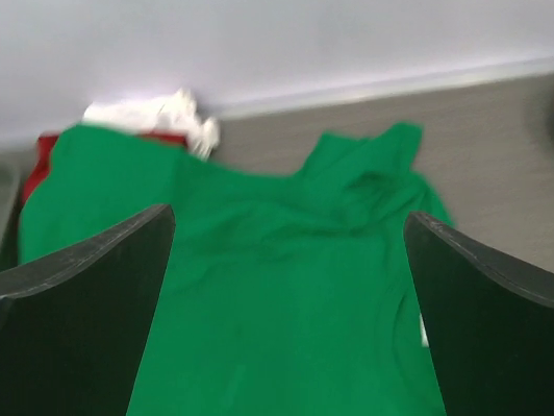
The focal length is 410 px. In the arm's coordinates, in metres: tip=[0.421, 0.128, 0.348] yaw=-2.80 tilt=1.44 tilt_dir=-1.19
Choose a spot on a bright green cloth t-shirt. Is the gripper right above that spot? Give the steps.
Bright green cloth t-shirt: at (286, 319)
Spot straight below the gripper: (378, 350)
Offset right in the image ≈ -0.098 m
Offset up in the image ≈ 0.037 m
Image right, in the arm's axes = (cos(yaw), sin(yaw)) = (cos(-2.80), sin(-2.80)) = (-0.942, -0.335)
Image up, in the arm's axes = (-sin(yaw), cos(yaw)) = (0.335, -0.942)
Move = offset right × image right + offset up × image up = -0.098 × (-0.942, -0.335) + 0.037 × (0.335, -0.942) = (0.105, -0.002) m
Target = tip + move = (0.421, 0.128) + (0.105, -0.002) = (0.526, 0.126) m
Distance to move = √(0.105² + (-0.002)²) = 0.105 m
Lined up (within 0.02 m)? 0.105 ≥ 0.02, so no
